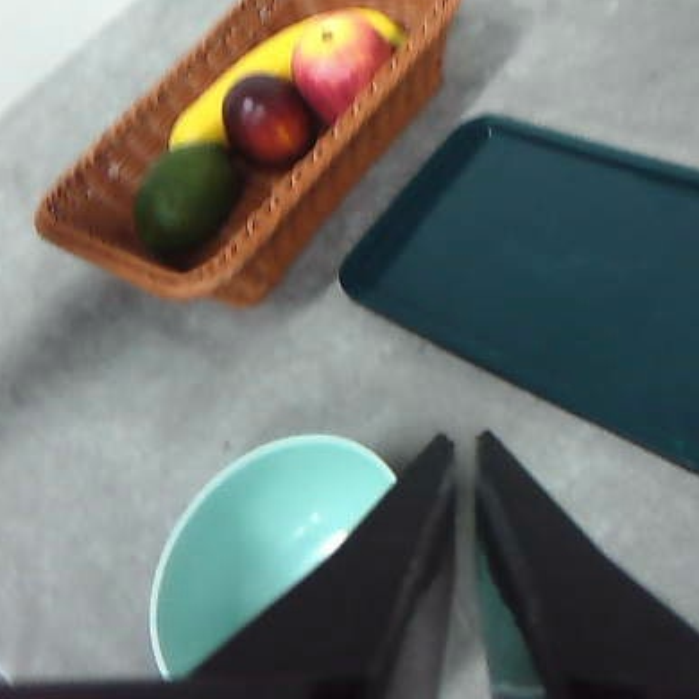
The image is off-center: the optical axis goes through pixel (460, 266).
> What is the camera-relative position of the avocado, in cm, with the axes x right, y down, z forward?
[-17.1, -4.2, 51.0]
